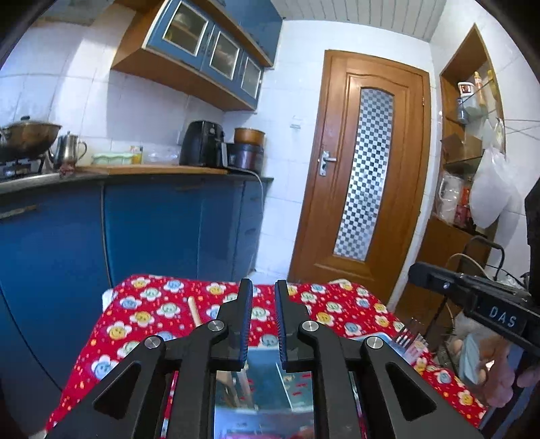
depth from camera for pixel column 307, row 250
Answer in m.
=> 1.54
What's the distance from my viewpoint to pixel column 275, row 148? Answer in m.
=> 1.49
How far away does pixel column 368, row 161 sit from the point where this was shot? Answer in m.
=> 1.27
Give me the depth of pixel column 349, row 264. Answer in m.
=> 1.45
